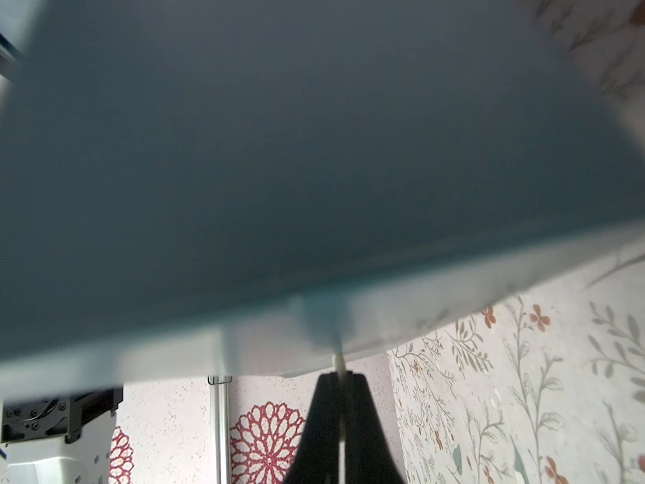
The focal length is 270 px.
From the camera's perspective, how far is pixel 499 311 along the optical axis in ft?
0.530

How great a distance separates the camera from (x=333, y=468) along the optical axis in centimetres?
6.3

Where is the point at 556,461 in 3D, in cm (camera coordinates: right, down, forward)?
(11.9, 10.4, 13.0)

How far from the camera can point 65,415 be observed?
270 mm

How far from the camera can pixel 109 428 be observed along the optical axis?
12.35 inches

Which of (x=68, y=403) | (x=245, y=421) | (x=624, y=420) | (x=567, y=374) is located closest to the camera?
(x=624, y=420)

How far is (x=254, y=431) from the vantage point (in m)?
0.610

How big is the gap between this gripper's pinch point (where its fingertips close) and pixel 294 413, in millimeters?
608

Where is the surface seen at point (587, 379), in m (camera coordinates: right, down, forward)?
(0.113, 0.054, 0.107)

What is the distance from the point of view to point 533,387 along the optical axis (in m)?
0.140

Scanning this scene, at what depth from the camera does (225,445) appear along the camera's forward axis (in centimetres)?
59.1

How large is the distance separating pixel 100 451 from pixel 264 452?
38.7cm

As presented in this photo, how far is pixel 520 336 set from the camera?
145 mm

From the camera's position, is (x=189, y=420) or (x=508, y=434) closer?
(x=508, y=434)

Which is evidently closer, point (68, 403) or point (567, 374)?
point (567, 374)

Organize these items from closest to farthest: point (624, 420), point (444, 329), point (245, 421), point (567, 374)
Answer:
point (624, 420) < point (567, 374) < point (444, 329) < point (245, 421)

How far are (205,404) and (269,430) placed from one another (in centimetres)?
15.1

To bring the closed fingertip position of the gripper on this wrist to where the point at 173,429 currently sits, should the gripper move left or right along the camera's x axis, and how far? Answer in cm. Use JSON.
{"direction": "left", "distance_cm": 32.6}

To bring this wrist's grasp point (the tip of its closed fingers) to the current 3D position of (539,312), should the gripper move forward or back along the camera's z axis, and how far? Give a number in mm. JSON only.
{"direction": "forward", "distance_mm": 33}

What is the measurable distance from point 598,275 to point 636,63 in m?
0.068

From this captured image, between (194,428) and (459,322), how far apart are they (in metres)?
0.637

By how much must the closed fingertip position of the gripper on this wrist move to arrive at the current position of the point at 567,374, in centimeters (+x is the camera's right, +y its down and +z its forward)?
(10.5, 0.8, 2.2)

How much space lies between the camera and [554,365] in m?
0.123

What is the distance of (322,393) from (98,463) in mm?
357

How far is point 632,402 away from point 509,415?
88 mm

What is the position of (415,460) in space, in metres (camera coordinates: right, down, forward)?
(0.146, 0.317, 0.416)

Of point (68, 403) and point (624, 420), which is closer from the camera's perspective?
point (624, 420)
